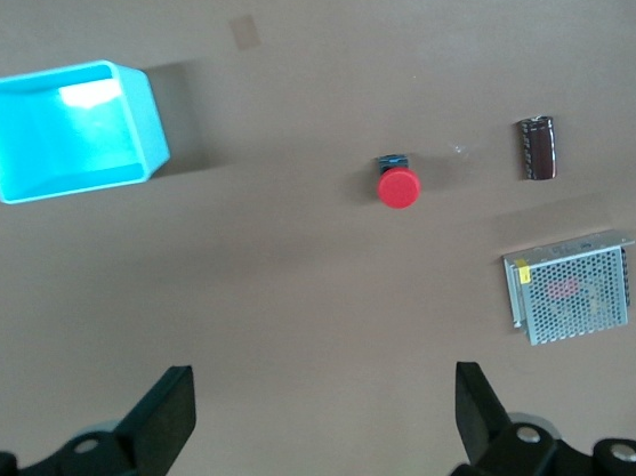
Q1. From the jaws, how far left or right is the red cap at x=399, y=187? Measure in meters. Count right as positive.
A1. +0.050

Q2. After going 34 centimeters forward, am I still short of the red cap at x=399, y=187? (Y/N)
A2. N.

